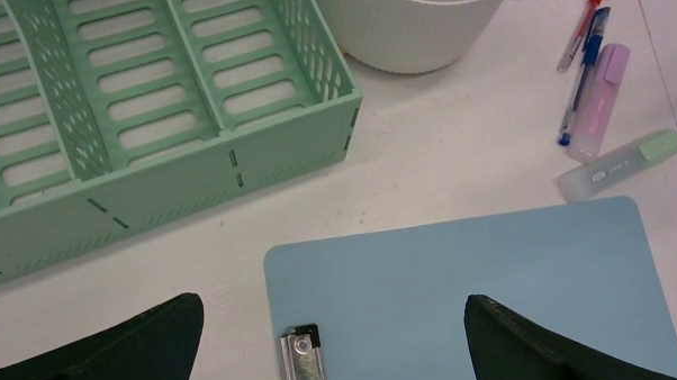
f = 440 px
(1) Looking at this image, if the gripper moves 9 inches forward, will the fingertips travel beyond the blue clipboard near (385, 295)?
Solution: Yes.
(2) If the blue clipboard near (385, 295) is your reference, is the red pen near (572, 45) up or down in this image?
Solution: Up.
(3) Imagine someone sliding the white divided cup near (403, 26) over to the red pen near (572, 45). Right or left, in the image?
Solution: Right.
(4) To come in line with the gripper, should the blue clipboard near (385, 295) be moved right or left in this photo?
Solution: Left.
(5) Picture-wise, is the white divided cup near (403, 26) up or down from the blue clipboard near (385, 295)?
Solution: Up.
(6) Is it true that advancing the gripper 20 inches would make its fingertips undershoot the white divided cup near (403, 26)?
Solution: No.
